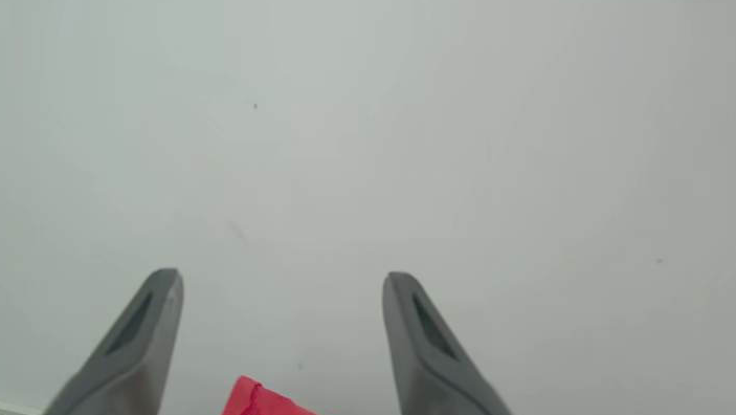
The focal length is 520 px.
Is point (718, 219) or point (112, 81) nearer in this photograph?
point (112, 81)

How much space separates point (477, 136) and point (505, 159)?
3.6 cm

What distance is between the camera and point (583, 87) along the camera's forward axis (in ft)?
1.689

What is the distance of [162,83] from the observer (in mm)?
472

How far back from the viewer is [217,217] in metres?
0.510

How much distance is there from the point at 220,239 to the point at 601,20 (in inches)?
16.02

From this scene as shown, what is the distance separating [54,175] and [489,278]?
0.461 meters

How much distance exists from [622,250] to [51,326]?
62.2 cm

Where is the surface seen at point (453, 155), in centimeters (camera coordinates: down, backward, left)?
(-4.9, -52.2, -8.0)

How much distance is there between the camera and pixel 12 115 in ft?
1.519

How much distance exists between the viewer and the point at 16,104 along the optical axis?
461 mm

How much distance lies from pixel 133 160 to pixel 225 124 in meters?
0.100

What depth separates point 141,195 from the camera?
0.494 meters

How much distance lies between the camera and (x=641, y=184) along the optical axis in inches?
21.35

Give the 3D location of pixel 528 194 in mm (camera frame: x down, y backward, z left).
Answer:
(-12, -538, -155)

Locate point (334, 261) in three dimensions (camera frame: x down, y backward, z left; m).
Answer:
(0.057, -0.538, 0.036)

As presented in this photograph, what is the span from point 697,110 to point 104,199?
0.577 metres

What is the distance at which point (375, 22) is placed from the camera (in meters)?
0.483

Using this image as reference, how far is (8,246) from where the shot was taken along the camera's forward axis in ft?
1.627
